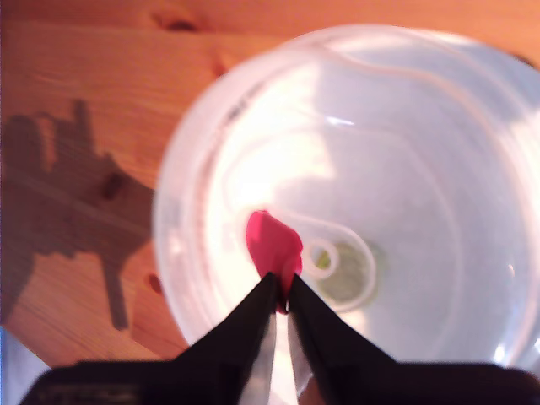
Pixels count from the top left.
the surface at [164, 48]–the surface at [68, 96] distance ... 0.12 m
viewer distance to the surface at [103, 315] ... 0.33 m
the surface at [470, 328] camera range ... 0.17 m
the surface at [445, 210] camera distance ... 0.17 m
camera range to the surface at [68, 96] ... 0.32 m
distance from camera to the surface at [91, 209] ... 0.32 m
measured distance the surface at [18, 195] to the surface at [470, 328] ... 0.41 m
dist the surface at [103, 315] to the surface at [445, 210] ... 0.29 m
